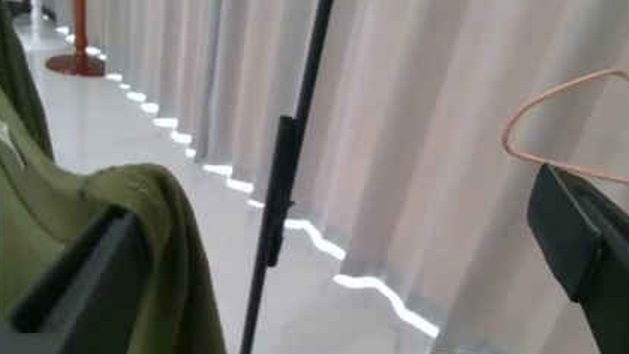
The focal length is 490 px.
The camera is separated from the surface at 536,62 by 4 ft.
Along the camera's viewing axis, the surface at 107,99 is 9 ft out.
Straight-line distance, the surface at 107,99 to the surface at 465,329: 7 ft.
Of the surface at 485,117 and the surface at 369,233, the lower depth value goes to the surface at 485,117.
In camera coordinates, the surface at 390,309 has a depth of 5 ft.
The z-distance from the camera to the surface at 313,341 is 5 ft.
